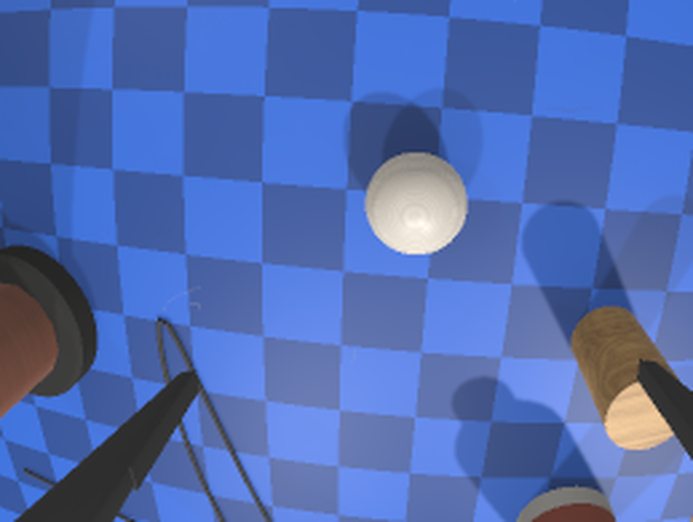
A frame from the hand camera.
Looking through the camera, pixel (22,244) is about thirty-one centimetres away.
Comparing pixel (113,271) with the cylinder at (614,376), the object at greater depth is pixel (113,271).
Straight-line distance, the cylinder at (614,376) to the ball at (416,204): eleven centimetres.
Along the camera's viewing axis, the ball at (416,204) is twenty-two centimetres out.
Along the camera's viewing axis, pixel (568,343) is twenty-eight centimetres out.
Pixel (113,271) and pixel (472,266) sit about nineteen centimetres from each other.
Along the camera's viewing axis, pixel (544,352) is twenty-eight centimetres out.
